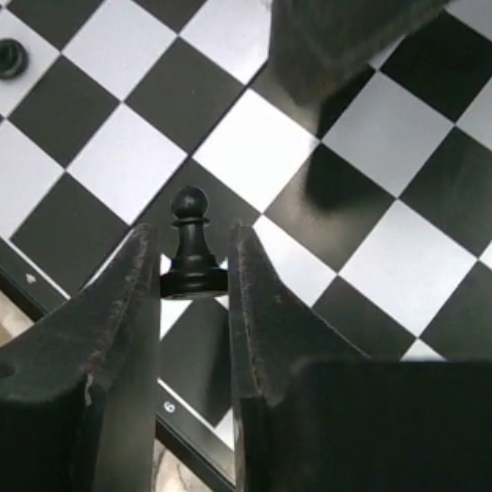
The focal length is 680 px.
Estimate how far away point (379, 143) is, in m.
0.229
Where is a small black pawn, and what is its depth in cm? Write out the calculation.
Position in the image: (192, 280)
Edges: (194, 187), (194, 297)
Size in the image = 297 - 187 = 110 px
True size: about 2.4 cm
Depth = focal length * true size / size in the image = 680 * 2.4 / 110 = 14.8 cm
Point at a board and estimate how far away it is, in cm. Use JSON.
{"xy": [475, 201], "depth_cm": 22.0}
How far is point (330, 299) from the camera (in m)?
0.220
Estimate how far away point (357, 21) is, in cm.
13.2
